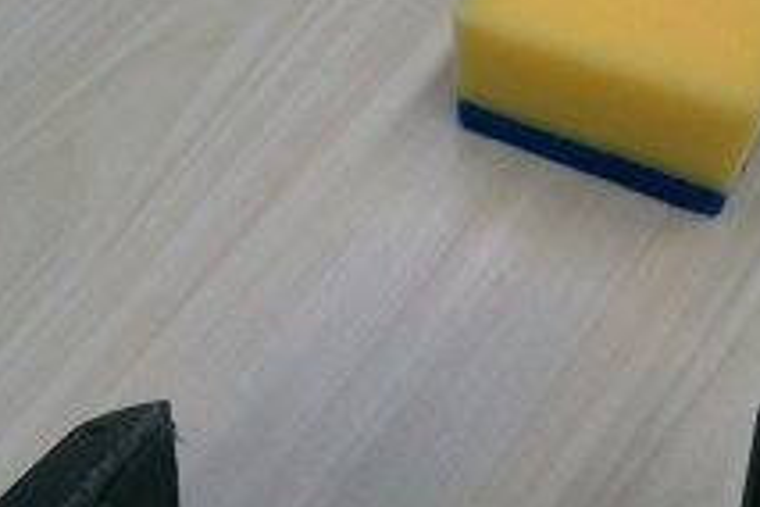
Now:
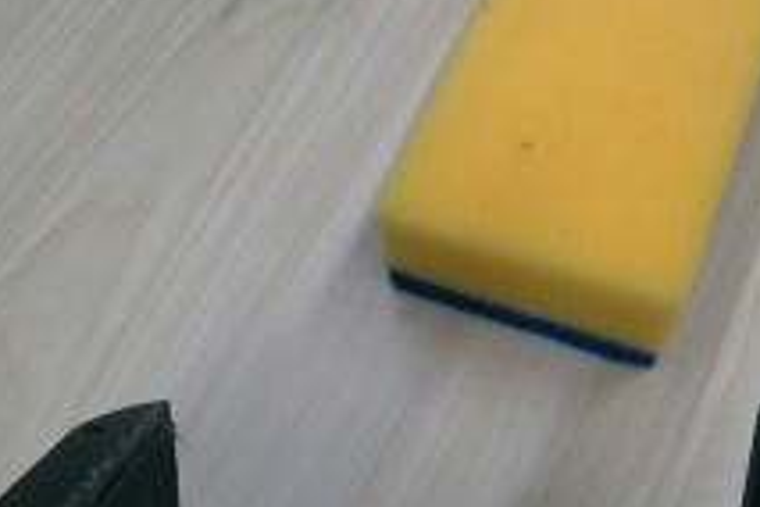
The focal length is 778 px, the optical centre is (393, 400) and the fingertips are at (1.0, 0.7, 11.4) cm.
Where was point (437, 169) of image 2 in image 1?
out of view
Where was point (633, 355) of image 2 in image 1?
[699, 197]
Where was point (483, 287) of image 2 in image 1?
[553, 112]
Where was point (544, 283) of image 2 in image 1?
[616, 98]
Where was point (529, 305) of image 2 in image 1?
[598, 134]
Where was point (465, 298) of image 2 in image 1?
[532, 131]
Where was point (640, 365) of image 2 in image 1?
[705, 214]
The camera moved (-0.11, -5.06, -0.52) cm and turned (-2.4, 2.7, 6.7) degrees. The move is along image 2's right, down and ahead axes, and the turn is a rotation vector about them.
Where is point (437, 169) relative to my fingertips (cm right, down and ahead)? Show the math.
Same point in image 1: out of view, so can't triangulate
Depth ≈ 17.2 cm
Right of the camera = (x − centre x) × depth / focal length = (437 − 393) × 17.2 / 778 = 1.0 cm
Down from the camera = (y − centre y) × depth / focal length = (169 − 400) × 17.2 / 778 = -5.1 cm
Offset = (right, down, depth) − fingertips = (1.0, -5.1, 17.2) − (1.0, 0.7, 11.4) = (0.0, -5.8, 5.8) cm
Between the fingers? no
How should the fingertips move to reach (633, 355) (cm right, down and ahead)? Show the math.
Same point in image 1: (699, 197)
Lens distortion: small
With the camera's turn undone = (699, 197) rotated by (2.4, -2.7, -6.7) degrees = (634, 133)
Parallax in y = 133 − 355 = -222 px
Pixels from centre = 133 − 400 = -267 px
Depth = (focal length × move down − pixels from centre × move ahead) / parallax = (778 × (-5.06) − (-267) × (-0.52)) / (-222) = (-3936.68 − 138.84) / (-222) = -4075.52 / (-222) = 18.4 cm
Right of the camera = (x − centre x) × depth / focal length = (633 − 393) × 18.4 / 778 = 5.7 cm
Down from the camera = (y − centre y) × depth / focal length = (355 − 400) × 18.4 / 778 = -1.1 cm
Offset = (right, down, depth) − fingertips = (5.7, -1.1, 18.4) − (1.0, 0.7, 11.4) = (4.7, -1.8, 7.0) cm
Between the fingers? no
